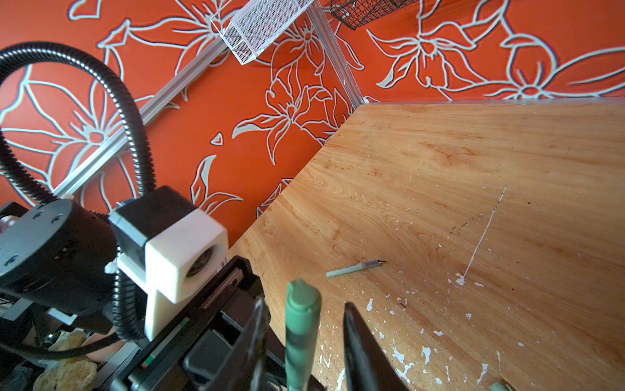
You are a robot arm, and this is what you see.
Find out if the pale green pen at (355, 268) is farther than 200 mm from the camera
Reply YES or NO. YES
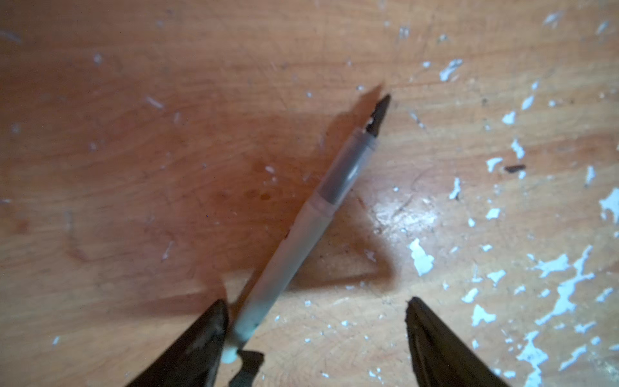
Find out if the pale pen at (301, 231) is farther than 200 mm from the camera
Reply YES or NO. NO
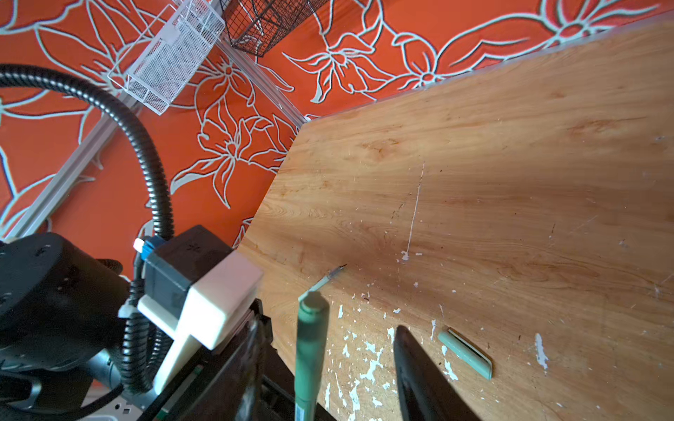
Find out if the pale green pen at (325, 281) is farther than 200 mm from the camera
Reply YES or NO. YES
